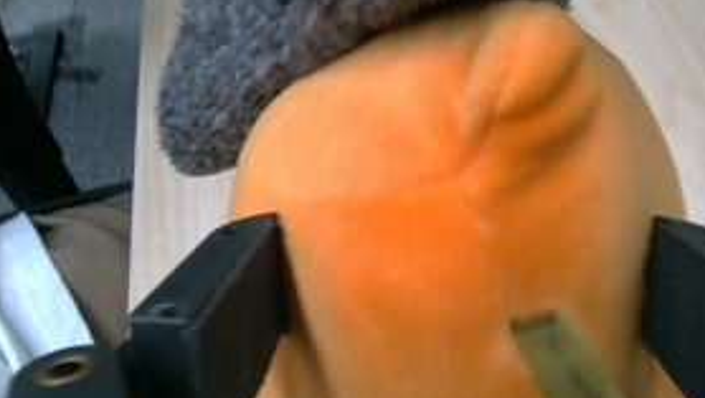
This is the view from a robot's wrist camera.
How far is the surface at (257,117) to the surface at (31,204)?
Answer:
48.5 centimetres
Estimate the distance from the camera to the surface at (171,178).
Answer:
25.7 centimetres
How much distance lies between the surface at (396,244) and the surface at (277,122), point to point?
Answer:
3.6 centimetres
